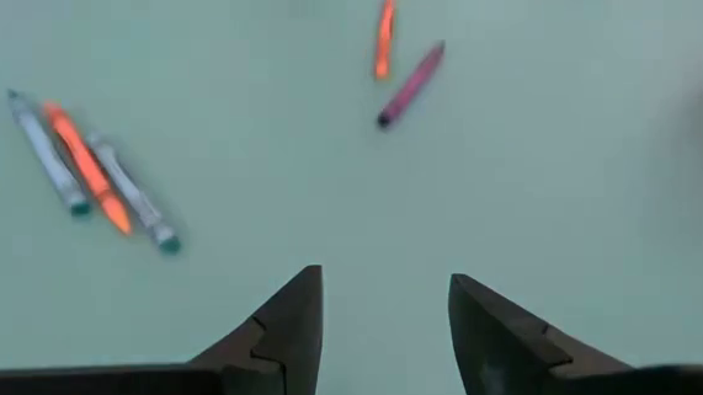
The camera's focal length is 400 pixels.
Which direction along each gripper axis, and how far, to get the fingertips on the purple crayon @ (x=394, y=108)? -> 0.015 m to the right, 0.036 m up, 0.158 m forward
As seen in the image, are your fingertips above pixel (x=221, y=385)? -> yes
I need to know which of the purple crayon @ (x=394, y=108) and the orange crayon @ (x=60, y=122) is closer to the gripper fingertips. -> the purple crayon
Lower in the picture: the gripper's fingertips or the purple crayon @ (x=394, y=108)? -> the gripper's fingertips
